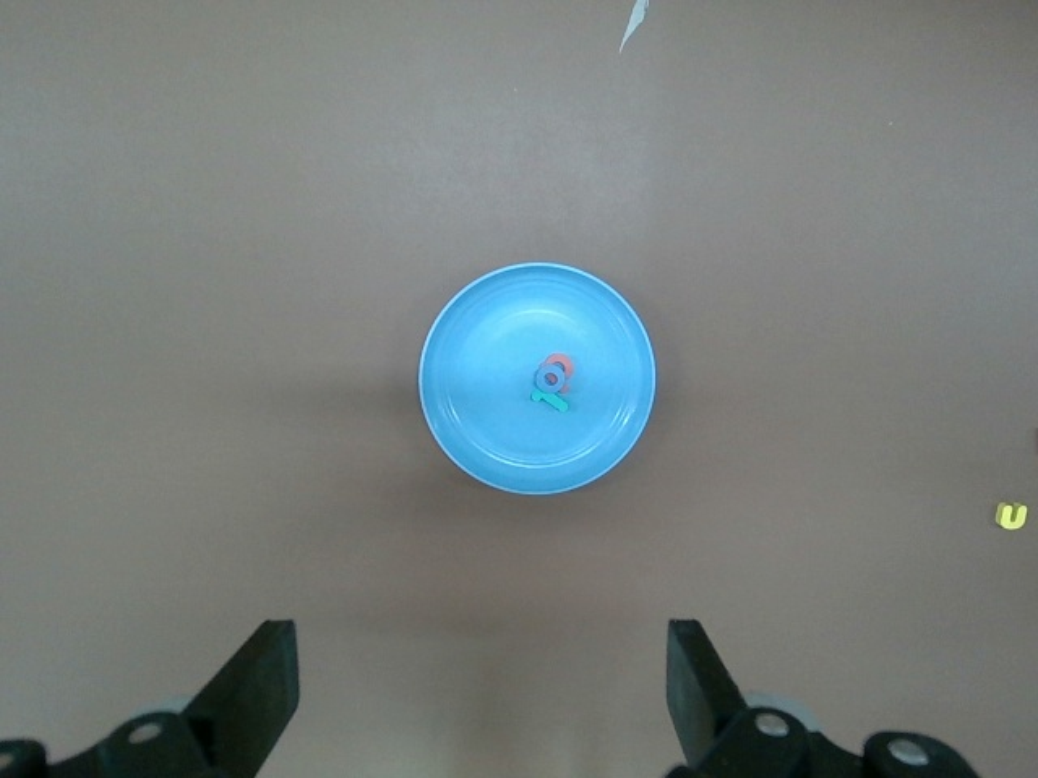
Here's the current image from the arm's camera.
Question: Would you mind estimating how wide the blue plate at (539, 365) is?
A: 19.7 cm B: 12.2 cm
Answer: A

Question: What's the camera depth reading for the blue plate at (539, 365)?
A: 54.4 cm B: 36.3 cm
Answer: A

